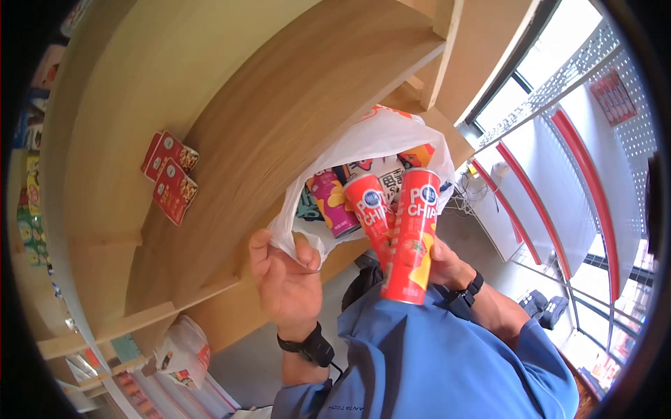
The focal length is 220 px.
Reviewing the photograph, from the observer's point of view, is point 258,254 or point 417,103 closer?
point 258,254

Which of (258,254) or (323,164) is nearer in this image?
(258,254)

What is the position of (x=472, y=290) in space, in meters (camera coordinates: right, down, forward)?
(0.253, 0.155, 0.315)

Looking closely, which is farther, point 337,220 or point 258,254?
point 337,220

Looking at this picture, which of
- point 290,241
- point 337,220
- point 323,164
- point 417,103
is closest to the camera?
point 290,241

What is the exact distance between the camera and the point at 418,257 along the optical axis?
274 millimetres

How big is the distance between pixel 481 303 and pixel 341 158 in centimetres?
36.6

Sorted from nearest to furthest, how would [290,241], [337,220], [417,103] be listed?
1. [290,241]
2. [337,220]
3. [417,103]

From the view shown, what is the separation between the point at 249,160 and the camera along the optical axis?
36.3cm

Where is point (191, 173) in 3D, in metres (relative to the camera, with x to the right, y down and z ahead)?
(-0.327, -0.073, 0.410)

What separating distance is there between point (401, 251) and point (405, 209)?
0.210 feet

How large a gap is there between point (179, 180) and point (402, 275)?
484 millimetres

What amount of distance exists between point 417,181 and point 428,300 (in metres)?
0.232

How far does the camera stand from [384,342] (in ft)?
1.041

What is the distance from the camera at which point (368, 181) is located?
1.220 feet

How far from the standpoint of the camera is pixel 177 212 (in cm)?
41.5

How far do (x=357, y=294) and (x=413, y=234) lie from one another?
340mm

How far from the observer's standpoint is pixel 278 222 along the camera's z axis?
26.1cm

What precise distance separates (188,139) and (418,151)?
0.540 meters

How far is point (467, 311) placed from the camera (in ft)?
0.988

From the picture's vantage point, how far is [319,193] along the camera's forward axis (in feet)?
1.415

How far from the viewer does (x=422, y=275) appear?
271mm

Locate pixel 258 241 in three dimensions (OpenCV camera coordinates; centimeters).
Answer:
(-9.1, 4.2, 24.3)
